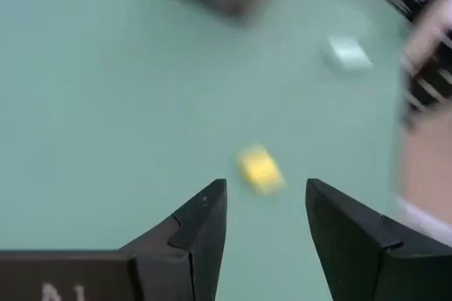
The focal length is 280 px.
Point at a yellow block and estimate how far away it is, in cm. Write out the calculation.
Pixel: (260, 171)
Endpoints: (248, 147), (271, 193)
Apparent size = √((271 − 248)² + (193 − 147)²) = 51 px
Actual size ≈ 5.3 cm
Depth = focal length × actual size ÷ apparent size = 280 × 5.3 ÷ 51 = 29.1 cm
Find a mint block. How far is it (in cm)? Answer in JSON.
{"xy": [344, 51], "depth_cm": 40.5}
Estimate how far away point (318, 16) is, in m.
0.403
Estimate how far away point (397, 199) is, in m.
0.359
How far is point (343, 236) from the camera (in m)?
0.075
